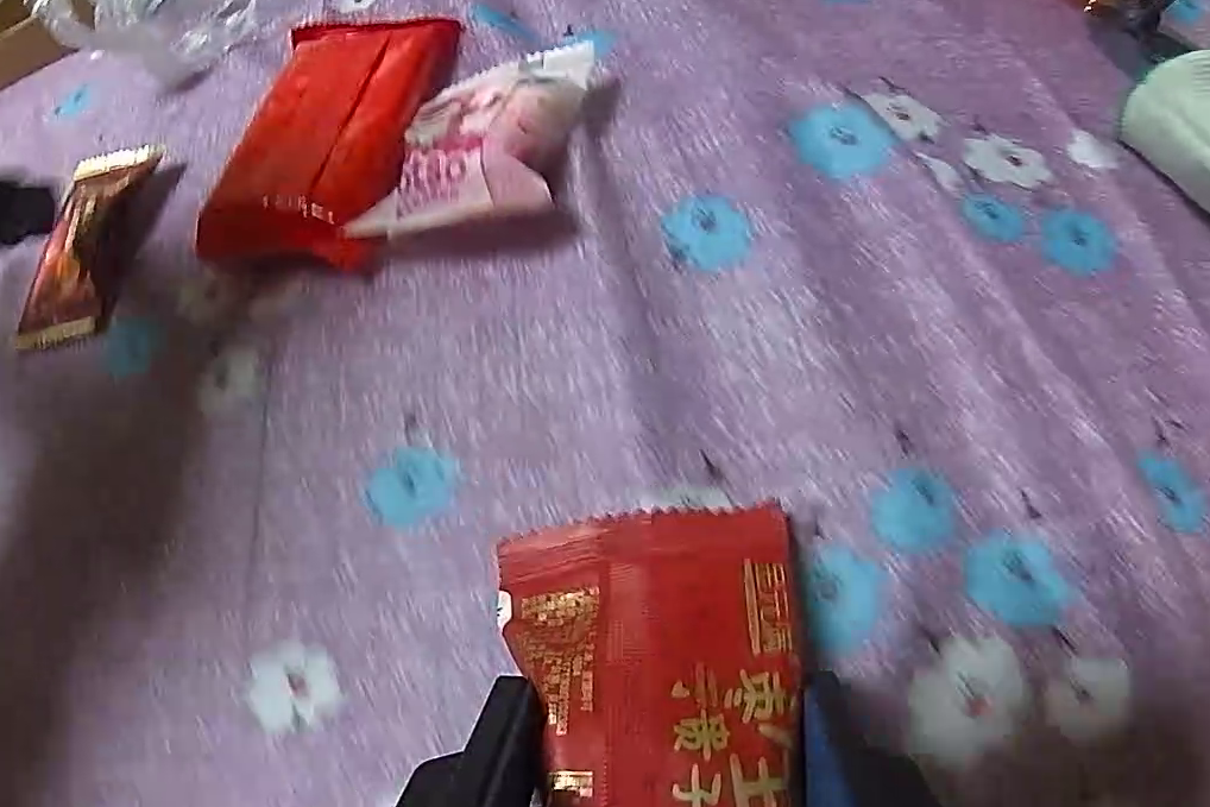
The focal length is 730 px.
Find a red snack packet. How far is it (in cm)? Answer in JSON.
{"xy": [651, 630], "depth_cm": 11.6}
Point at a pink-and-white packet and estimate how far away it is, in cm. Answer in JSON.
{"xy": [479, 146], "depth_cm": 15.1}
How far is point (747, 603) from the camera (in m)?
0.120
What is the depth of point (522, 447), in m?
0.145
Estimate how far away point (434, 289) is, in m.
0.162
